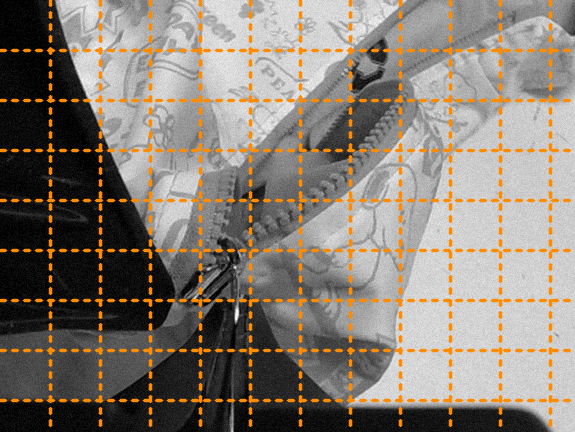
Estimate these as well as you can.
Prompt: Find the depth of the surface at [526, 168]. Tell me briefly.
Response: Estimated at 45.5 cm.

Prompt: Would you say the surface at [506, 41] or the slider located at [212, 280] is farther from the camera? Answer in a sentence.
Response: The farther one is the surface at [506, 41].

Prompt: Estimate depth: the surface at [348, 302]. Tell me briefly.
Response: 14.7 cm, roughly.

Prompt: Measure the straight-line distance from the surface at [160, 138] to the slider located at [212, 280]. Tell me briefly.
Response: 5.7 cm

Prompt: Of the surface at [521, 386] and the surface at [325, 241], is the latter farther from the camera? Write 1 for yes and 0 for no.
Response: 0

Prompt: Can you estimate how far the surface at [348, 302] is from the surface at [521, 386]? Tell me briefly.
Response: Close to 30.9 cm.

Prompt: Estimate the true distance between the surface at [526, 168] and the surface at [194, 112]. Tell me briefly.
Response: Close to 35.2 cm.

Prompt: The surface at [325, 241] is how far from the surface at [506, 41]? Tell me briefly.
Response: Somewhere around 34.6 cm.

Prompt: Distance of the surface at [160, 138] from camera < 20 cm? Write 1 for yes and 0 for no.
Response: 1

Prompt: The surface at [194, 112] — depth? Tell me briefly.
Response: Somewhere near 18.9 cm.

